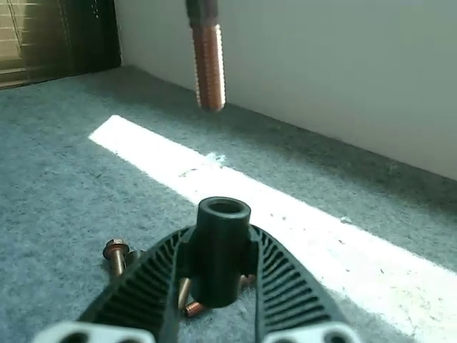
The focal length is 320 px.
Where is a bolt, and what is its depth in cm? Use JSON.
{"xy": [116, 248], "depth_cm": 26.7}
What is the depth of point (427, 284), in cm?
27.3
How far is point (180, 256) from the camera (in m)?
0.106
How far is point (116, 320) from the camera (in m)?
0.078
